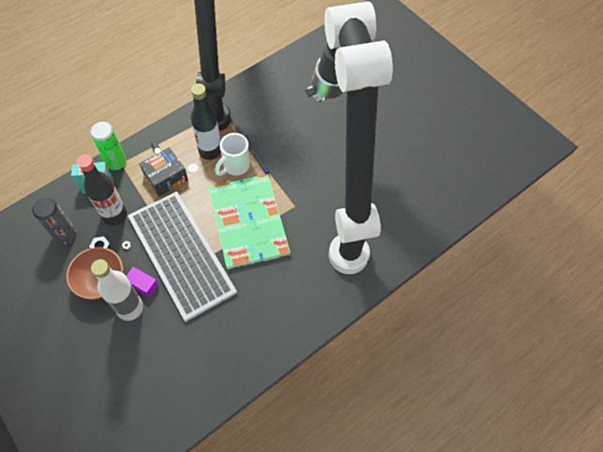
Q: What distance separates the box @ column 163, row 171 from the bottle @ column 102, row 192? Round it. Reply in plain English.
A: Going straight from the box @ column 163, row 171 to the bottle @ column 102, row 192 covers 0.2 m.
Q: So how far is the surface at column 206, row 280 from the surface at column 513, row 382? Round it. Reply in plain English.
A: Taking depth into account, the surface at column 206, row 280 and the surface at column 513, row 382 are 1.1 m apart.
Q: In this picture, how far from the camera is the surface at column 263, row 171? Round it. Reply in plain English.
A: In camera coordinates, the surface at column 263, row 171 has a depth of 1.4 m.
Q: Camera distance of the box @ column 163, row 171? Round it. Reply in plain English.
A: The z-distance from the camera to the box @ column 163, row 171 is 1.3 m.
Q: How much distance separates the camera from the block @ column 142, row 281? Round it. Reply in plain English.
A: In camera coordinates, the block @ column 142, row 281 has a depth of 1.2 m.
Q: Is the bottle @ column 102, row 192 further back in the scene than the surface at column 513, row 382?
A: no
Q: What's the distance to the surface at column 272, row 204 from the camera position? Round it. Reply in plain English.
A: Measured from the camera, the surface at column 272, row 204 is 1.3 m away.
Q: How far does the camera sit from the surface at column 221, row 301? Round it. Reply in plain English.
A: The depth of the surface at column 221, row 301 is 1.2 m.
